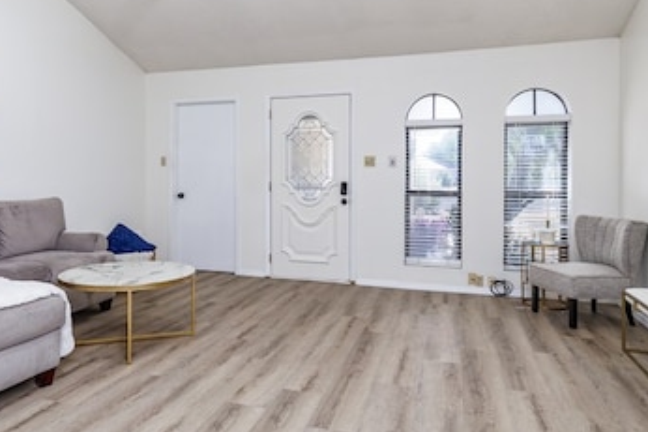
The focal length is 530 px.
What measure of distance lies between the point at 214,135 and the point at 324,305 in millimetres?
2434

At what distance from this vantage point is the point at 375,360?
11.1 ft

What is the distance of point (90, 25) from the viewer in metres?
5.04

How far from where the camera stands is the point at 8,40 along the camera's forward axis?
13.5 ft

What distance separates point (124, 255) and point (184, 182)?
1.43 m

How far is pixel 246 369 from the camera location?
3130mm

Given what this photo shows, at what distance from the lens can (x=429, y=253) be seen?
5.36 meters

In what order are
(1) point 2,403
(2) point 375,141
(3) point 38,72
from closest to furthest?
(1) point 2,403, (3) point 38,72, (2) point 375,141

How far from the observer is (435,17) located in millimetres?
4627

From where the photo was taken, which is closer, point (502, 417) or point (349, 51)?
point (502, 417)

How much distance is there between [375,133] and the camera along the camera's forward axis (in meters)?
5.38

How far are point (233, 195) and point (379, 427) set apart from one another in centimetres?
380

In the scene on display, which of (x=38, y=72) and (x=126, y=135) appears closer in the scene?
(x=38, y=72)

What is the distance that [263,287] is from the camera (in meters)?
5.33

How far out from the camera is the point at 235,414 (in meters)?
2.56

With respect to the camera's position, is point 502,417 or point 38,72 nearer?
point 502,417

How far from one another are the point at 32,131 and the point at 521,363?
13.9ft

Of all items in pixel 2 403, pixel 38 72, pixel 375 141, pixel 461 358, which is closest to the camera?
pixel 2 403

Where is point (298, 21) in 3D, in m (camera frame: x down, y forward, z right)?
(-1.82, 4.80, -0.25)

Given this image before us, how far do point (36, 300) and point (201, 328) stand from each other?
1.42m

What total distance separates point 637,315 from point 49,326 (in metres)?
4.17

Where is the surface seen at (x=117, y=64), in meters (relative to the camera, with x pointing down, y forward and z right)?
(-1.66, 5.47, -2.27)

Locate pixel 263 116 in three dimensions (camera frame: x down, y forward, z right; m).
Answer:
(-1.10, 5.70, -0.69)
